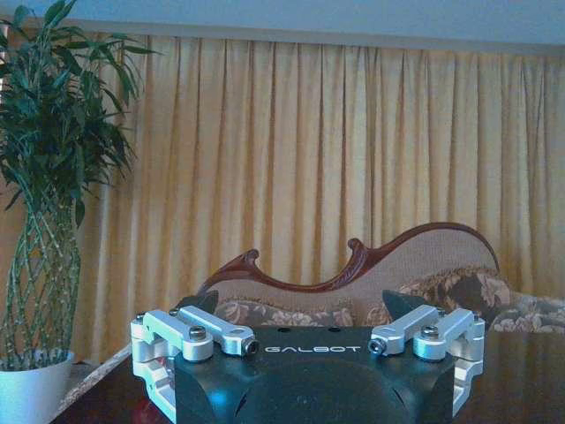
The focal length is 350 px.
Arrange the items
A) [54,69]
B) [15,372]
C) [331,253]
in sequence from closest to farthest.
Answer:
[15,372] → [54,69] → [331,253]

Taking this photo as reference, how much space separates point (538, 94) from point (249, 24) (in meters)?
2.164

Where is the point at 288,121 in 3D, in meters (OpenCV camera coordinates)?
(0.031, -0.670, 2.453)

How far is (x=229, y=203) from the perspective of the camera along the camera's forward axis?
2416 millimetres

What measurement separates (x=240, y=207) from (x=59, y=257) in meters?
1.100

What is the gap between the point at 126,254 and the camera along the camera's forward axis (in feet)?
7.729

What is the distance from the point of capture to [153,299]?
237.9 cm

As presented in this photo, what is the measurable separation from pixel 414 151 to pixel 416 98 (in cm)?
39.5

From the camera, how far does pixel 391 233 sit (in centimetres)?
247.2

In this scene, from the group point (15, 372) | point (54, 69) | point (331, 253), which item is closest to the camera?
point (15, 372)

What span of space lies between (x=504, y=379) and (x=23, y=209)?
2.686 m

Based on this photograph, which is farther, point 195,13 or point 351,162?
point 351,162

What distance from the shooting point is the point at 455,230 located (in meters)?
1.907

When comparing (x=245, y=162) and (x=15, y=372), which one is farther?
(x=245, y=162)

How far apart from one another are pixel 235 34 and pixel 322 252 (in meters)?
1.618

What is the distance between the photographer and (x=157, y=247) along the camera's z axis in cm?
239.4

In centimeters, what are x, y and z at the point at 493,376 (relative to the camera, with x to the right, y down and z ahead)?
(29.3, 22.3, 48.1)

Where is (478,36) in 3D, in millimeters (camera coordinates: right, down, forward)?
(1263, -1165, 2233)

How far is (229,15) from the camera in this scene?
6.867ft

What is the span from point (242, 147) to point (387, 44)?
1.266 metres

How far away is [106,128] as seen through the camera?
5.785ft

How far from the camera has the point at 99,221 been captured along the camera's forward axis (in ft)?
7.743

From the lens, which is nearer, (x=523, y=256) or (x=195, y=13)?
(x=195, y=13)
